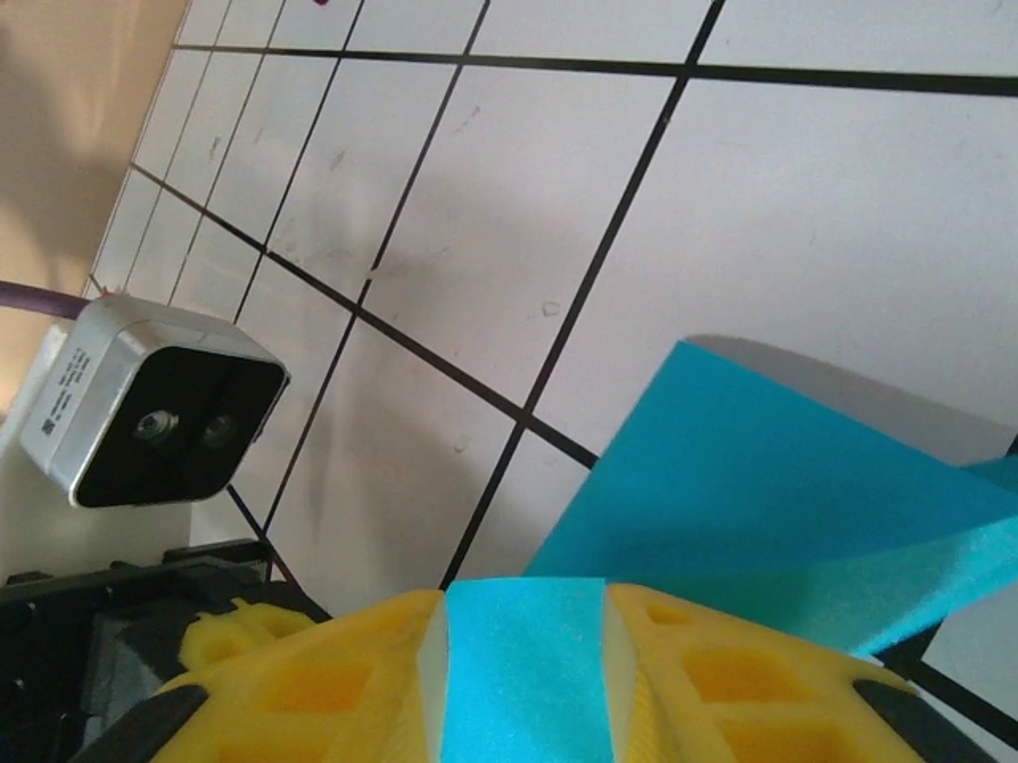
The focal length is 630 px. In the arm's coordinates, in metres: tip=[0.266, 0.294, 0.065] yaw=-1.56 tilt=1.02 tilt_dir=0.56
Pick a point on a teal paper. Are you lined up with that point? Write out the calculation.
Teal paper: at (743, 499)
Spot straight below the gripper: (690, 616)
Gap right in the image ≈ 0.018 m
Gap up in the image ≈ 0.022 m
Image right, in the arm's axes = (cos(yaw), sin(yaw)) = (cos(-1.56), sin(-1.56)) = (0.011, -1.000)
Image up, in the arm's axes = (-sin(yaw), cos(yaw)) = (1.000, 0.011)
Move = gap right * image right + gap up * image up = 0.018 * (0.011, -1.000) + 0.022 * (1.000, 0.011) = (0.022, -0.018) m
Goal = tip + move = (0.266, 0.294) + (0.022, -0.018) = (0.288, 0.276) m
Length of the move = sqrt(0.022^2 + (-0.018)^2) = 0.028 m
Lined up (within 0.02 m)? 0.028 >= 0.02, so no
